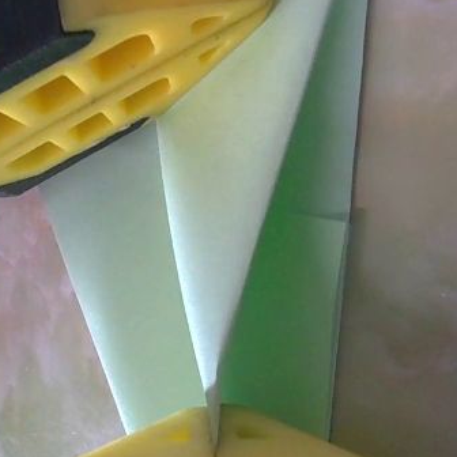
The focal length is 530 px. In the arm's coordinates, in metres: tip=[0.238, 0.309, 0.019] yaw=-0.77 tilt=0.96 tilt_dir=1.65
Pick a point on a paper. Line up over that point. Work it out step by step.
Paper: at (155, 216)
Spot straight below the gripper: (247, 422)
Offset right in the picture ≈ -0.022 m
Offset up in the picture ≈ 0.041 m
Picture right, in the arm's axes = (cos(yaw), sin(yaw)) = (cos(-0.77), sin(-0.77)) = (0.718, -0.696)
Picture up, in the arm's axes = (-sin(yaw), cos(yaw)) = (0.696, 0.718)
Move = offset right * picture right + offset up * picture up = -0.022 * (0.718, -0.696) + 0.041 * (0.696, 0.718) = (0.013, 0.045) m
New position = tip + move = (0.238, 0.309) + (0.013, 0.045) = (0.251, 0.354) m
Length of the move = sqrt(0.013^2 + 0.045^2) = 0.047 m
Lined up to begin with (within 0.02 m)? 0.047 >= 0.02, so no
